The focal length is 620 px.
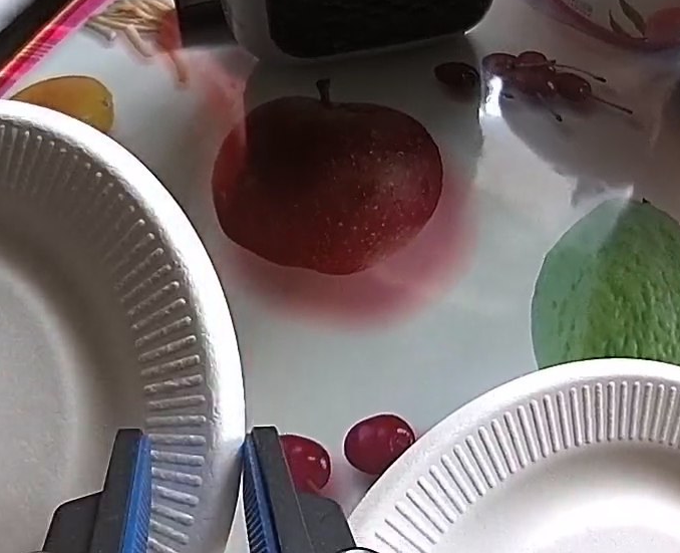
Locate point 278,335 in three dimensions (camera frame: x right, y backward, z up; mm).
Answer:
(-19, -189, -18)

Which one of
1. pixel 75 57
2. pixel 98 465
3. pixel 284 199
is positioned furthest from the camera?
pixel 75 57

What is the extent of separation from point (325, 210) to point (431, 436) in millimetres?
89

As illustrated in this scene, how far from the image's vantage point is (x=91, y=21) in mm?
274

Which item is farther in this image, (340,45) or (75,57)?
(75,57)

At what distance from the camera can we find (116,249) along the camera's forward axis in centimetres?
13.8

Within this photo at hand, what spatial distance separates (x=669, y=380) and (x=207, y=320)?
134 mm

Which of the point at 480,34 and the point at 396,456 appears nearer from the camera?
the point at 396,456

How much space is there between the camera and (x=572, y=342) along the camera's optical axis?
188 millimetres

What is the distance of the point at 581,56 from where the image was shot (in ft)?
0.852

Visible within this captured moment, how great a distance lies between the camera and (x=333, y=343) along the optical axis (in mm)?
188

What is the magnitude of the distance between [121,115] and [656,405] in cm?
22.3

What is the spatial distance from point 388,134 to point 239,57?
7.7 centimetres

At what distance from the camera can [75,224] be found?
14.2 centimetres

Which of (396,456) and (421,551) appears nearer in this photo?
(421,551)

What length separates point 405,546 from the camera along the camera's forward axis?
0.478 ft

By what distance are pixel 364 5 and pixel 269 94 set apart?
55 millimetres

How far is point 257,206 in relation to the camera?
0.214 m

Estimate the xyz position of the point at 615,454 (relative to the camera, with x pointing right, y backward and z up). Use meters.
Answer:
(0.081, -0.160, -0.049)

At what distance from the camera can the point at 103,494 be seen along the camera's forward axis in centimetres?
9.4

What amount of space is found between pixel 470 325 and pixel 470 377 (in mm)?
17

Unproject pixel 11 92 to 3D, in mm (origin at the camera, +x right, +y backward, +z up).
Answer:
(-150, -251, 89)

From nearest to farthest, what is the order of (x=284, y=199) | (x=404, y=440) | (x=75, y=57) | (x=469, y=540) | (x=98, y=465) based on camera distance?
(x=98, y=465), (x=469, y=540), (x=404, y=440), (x=284, y=199), (x=75, y=57)
